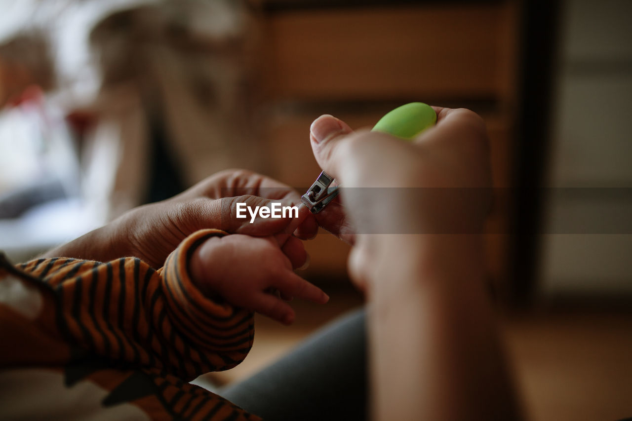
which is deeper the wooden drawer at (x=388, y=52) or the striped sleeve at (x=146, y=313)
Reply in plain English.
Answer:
Of the wooden drawer at (x=388, y=52) and the striped sleeve at (x=146, y=313), the one farther from the camera is the wooden drawer.
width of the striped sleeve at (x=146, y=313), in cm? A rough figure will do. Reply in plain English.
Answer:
The width across the striped sleeve at (x=146, y=313) works out to 7cm.
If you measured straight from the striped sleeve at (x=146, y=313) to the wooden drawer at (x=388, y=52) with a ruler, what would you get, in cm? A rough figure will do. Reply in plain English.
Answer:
From the striped sleeve at (x=146, y=313) to the wooden drawer at (x=388, y=52) it is 59cm.
